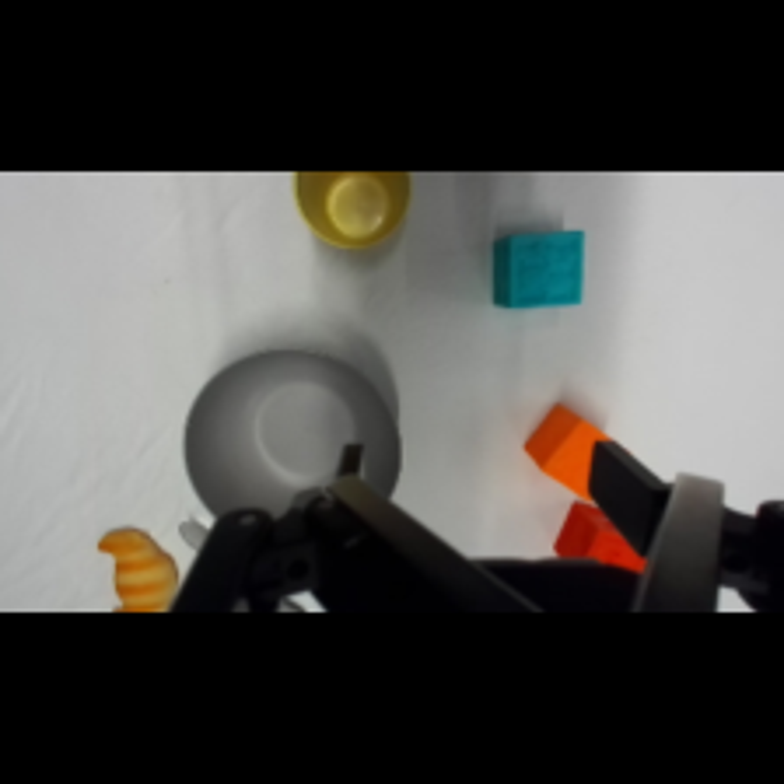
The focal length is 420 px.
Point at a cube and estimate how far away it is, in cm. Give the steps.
Position in the image: (537, 267)
Endpoints: (539, 232), (539, 306)
Size in the image = 306 - 232 = 74 px
Physical size ≈ 5.4 cm
Depth = focal length × physical size / size in the image = 420 × 5.4 / 74 = 30.6 cm
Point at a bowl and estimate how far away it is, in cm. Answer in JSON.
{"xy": [292, 435], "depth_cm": 39.9}
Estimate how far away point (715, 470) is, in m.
0.419
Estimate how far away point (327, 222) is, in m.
0.348
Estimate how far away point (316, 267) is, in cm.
36.8
